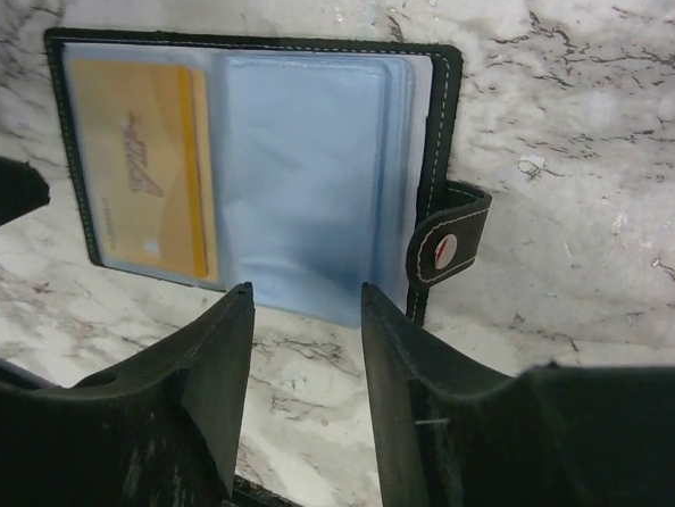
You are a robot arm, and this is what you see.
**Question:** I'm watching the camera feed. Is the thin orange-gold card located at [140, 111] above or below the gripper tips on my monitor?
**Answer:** above

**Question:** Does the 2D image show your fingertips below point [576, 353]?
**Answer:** no

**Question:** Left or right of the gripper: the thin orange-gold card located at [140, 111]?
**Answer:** left

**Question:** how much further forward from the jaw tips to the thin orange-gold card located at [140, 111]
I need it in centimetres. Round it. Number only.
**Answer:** 6

